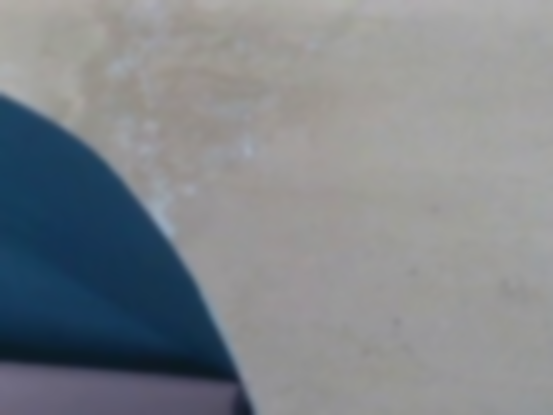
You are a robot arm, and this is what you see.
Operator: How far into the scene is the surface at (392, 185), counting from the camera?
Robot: 268 mm
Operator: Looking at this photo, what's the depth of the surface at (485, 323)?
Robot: 244 mm
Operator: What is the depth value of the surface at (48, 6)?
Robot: 323 mm
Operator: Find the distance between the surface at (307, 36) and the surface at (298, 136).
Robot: 43 mm
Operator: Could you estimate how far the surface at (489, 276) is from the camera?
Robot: 251 mm
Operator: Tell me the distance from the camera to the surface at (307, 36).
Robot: 300 mm
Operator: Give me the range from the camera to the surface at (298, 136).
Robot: 281 mm
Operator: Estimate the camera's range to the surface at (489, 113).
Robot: 277 mm
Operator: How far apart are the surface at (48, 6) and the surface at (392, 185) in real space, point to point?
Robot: 164 mm
